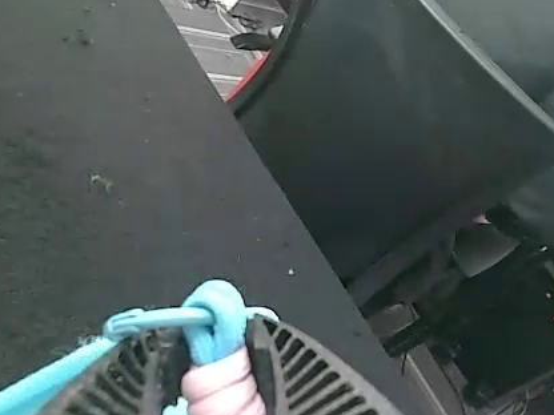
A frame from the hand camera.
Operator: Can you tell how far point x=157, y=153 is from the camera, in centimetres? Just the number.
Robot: 54.2
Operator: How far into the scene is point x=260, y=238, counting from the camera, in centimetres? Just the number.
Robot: 54.4
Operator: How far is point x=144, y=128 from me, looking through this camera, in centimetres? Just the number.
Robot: 55.3
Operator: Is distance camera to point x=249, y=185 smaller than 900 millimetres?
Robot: yes
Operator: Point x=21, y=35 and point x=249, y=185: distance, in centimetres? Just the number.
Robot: 24.6
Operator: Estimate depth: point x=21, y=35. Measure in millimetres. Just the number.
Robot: 542
